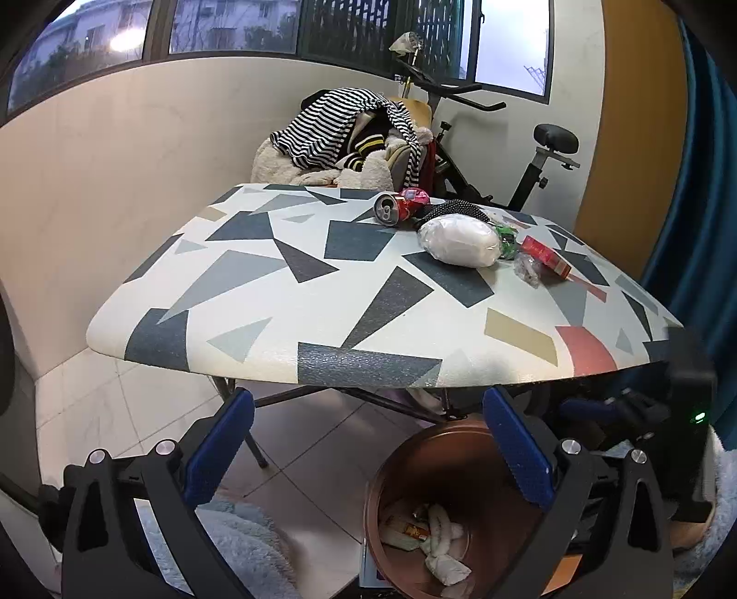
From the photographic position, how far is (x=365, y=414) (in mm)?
723

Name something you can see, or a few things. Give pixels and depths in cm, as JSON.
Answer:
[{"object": "tabletop", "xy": [323, 295], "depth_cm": 28.7}]

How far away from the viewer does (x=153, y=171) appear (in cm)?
71.5

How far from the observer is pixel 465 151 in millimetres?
1338

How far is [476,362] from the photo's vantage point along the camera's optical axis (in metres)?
0.230

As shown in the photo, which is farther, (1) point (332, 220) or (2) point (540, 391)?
(2) point (540, 391)

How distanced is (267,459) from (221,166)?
1.041m

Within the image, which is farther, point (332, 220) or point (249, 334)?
point (332, 220)

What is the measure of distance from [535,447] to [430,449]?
1.080ft

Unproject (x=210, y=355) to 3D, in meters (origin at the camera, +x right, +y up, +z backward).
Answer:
(-0.132, -0.041, -0.211)

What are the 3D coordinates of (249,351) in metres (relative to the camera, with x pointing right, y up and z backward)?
(-0.096, -0.037, -0.218)

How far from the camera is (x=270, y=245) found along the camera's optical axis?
0.372 metres

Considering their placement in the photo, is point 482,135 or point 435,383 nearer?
point 435,383

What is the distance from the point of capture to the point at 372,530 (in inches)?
8.79

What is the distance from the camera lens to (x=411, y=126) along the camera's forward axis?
860 mm

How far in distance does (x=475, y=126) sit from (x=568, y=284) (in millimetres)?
1307

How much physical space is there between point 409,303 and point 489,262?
11.9 centimetres

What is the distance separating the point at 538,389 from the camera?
574mm
